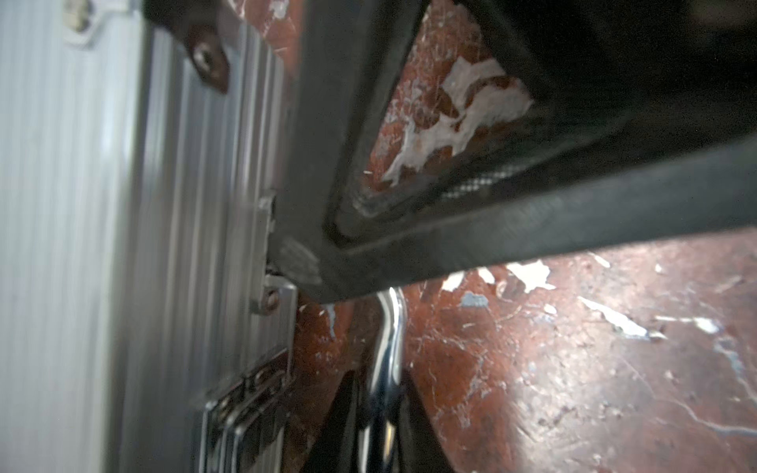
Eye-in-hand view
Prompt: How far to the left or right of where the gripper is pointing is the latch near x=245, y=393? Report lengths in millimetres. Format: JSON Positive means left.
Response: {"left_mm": 38}

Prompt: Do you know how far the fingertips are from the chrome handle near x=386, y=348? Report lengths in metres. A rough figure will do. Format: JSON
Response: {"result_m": 0.02}

